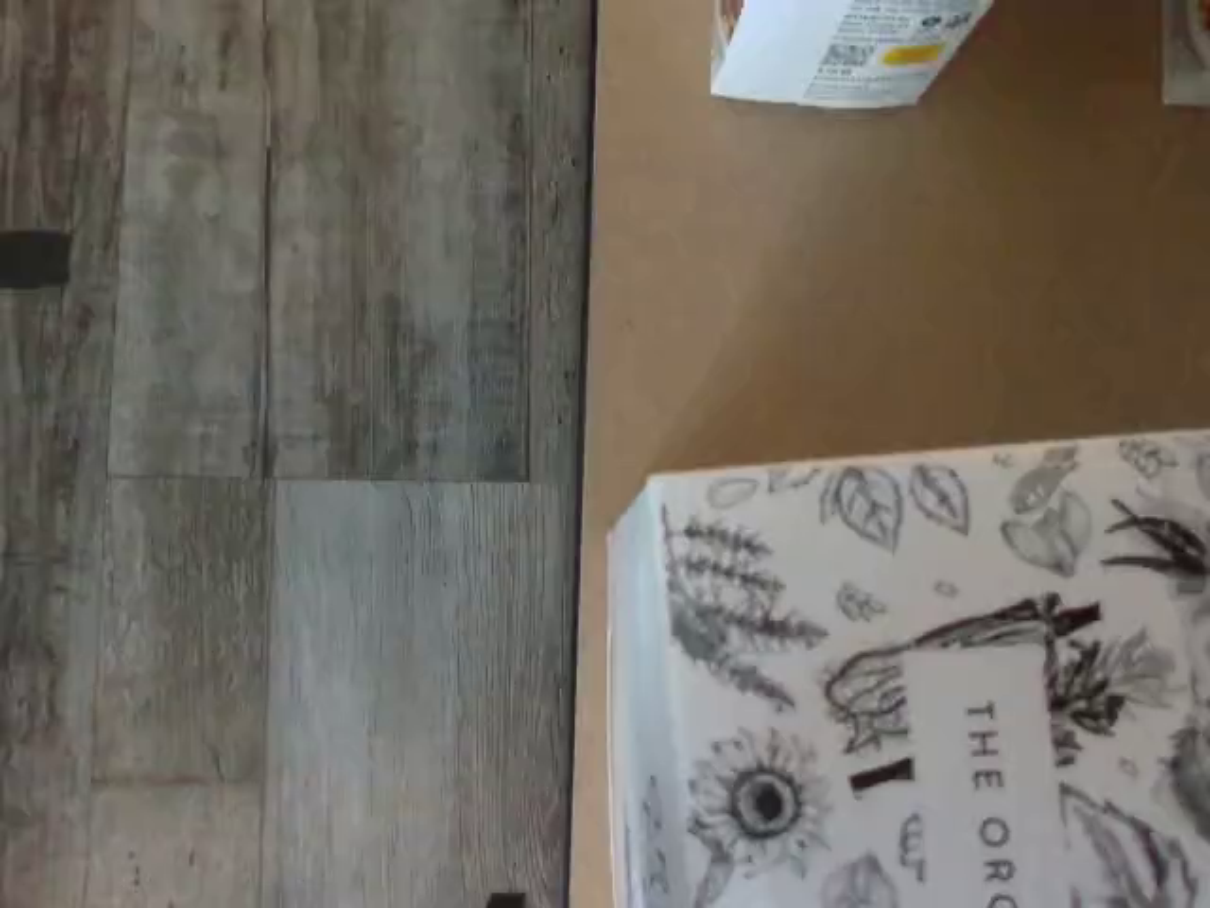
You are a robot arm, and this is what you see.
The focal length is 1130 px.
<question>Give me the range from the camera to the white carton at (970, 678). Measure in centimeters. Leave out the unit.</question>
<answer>12.0</answer>
